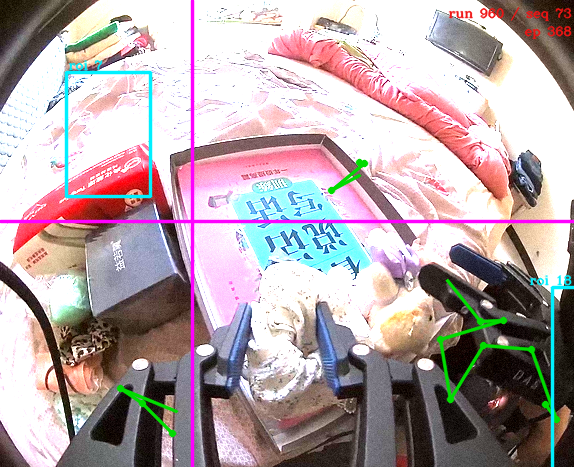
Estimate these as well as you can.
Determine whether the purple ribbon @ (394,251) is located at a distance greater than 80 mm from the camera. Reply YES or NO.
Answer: YES.
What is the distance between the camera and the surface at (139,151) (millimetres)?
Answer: 153 mm.
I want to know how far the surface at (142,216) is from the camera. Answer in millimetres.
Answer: 143 mm.
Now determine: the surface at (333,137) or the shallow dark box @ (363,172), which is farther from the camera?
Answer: The surface at (333,137).
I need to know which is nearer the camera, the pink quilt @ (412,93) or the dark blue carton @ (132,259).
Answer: The dark blue carton.
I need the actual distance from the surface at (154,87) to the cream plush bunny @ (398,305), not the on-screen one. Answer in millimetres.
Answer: 628 mm.
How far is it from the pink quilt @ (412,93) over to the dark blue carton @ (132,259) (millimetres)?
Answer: 853 mm.
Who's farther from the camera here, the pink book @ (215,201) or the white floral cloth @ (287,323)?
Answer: The pink book.
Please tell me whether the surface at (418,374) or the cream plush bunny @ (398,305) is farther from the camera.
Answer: The cream plush bunny @ (398,305).
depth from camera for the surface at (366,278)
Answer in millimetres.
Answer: 166 mm.
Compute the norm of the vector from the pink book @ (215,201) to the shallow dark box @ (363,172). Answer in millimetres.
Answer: 186 mm.
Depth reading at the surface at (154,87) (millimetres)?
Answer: 353 mm.
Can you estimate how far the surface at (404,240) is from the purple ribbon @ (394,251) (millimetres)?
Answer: 106 mm.
